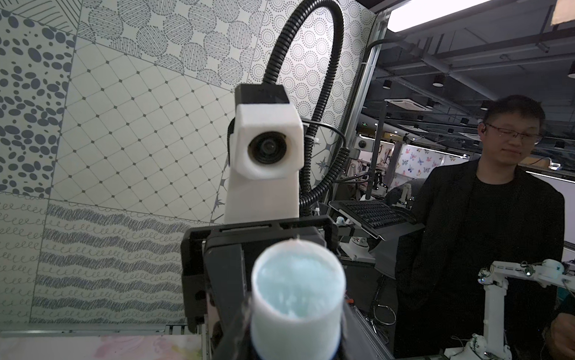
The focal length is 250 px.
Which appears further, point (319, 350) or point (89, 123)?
point (89, 123)

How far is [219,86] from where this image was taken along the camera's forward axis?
0.635m

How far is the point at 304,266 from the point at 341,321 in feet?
0.072

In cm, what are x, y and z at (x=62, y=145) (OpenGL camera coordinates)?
(-49.7, 7.4, -56.4)

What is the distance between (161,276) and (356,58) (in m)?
0.814

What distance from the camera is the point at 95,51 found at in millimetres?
539

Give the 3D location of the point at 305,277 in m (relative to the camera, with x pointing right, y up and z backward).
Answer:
(0.005, -0.025, -0.071)

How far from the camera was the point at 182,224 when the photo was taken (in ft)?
2.265

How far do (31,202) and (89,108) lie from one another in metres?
0.236

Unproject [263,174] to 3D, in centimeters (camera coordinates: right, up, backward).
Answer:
(-1.2, 0.3, -12.6)

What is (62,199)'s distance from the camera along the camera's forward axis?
23.25 inches

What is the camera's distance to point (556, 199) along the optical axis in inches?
31.13

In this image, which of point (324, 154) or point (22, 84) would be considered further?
point (324, 154)

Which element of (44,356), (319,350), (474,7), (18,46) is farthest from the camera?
(44,356)

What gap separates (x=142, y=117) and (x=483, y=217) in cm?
108.2

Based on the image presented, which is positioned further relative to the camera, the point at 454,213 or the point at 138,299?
the point at 454,213

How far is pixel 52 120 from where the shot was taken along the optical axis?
54.8cm

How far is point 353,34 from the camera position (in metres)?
0.722

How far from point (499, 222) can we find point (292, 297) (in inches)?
41.10

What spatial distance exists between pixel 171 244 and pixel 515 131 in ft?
3.548

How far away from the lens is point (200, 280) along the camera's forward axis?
0.154m

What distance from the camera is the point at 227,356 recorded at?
2.75 inches

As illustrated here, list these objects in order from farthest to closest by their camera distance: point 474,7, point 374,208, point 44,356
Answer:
point 374,208, point 44,356, point 474,7
